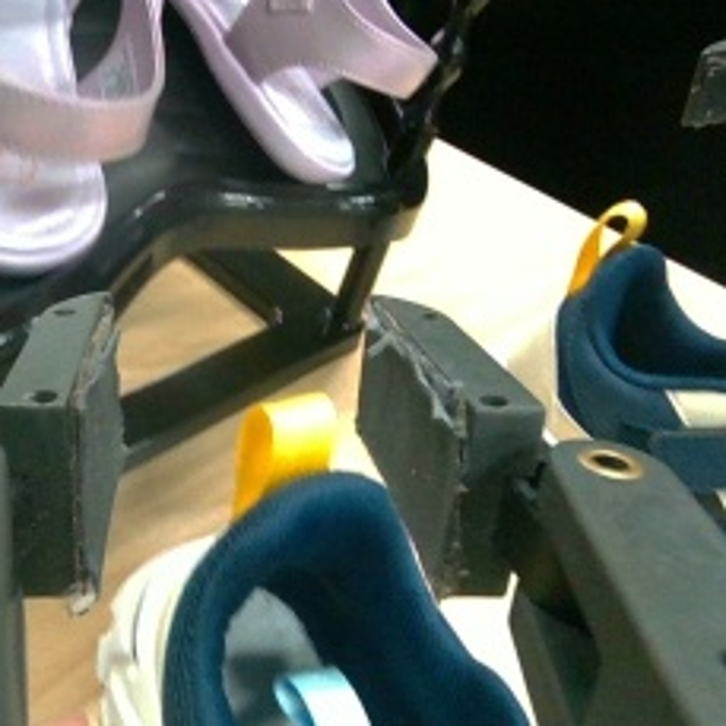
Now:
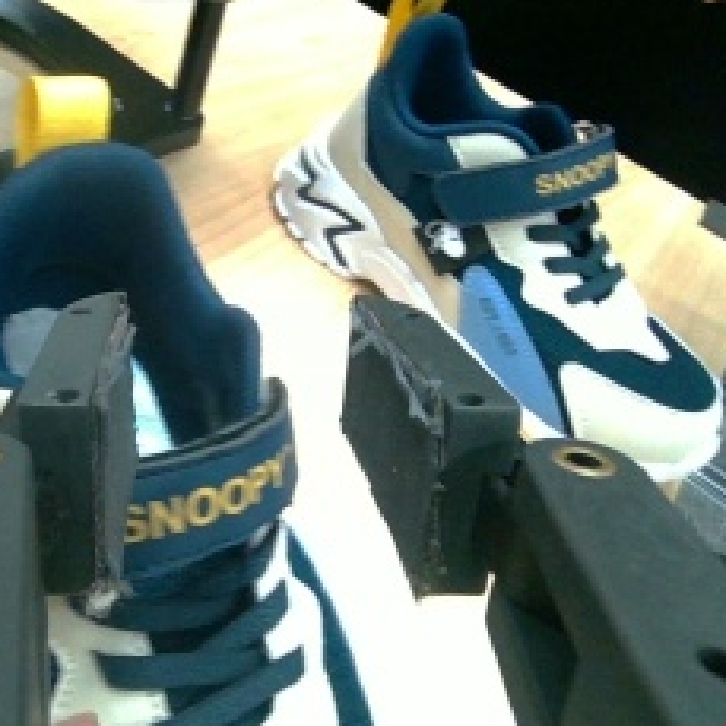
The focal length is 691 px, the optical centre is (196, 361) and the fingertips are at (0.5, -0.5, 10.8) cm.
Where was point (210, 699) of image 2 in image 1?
out of view
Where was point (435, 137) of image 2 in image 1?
[650, 389]
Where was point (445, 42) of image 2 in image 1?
[647, 279]
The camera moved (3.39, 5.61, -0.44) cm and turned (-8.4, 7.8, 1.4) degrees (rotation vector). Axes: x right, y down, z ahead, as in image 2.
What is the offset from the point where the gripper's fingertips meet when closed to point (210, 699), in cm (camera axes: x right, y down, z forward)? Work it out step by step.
Match in image 1: out of view, so can't triangulate
Depth ≈ 13.4 cm
Right of the camera = (x − centre x) × depth ÷ focal length = (210 − 196) × 13.4 ÷ 691 = 0.3 cm
Down from the camera = (y − centre y) × depth ÷ focal length = (699 − 361) × 13.4 ÷ 691 = 6.6 cm
From the fingertips = (right, down, depth) − fingertips = (0.3, 6.6, 13.4) − (0.5, -0.5, 10.8) = (-0.2, 7.1, 2.6) cm
Between the fingers? no
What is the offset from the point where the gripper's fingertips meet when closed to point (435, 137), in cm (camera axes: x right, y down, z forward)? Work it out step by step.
Match in image 1: (650, 389)
Lens distortion: small
Without the rotation = (650, 389) rotated by (8.4, -7.8, -1.4) degrees = (527, 280)
Disparity in y = 280 − 137 = 143 px
Pixels from centre = 280 − 361 = -81 px
Depth = (focal length × move down − pixels from centre × move ahead) ÷ disparity = (691 × 5.61 − (-81) × (-0.44)) ÷ 143 = (3876.51 − 35.64) ÷ 143 = 3840.87 ÷ 143 = 26.9 cm
Right of the camera = (x − centre x) × depth ÷ focal length = (435 − 196) × 26.9 ÷ 691 = 9.3 cm
Down from the camera = (y − centre y) × depth ÷ focal length = (137 − 361) × 26.9 ÷ 691 = -8.7 cm
From the fingertips = (right, down, depth) − fingertips = (9.3, -8.7, 26.9) − (0.5, -0.5, 10.8) = (8.8, -8.2, 16.1) cm
Between the fingers? no
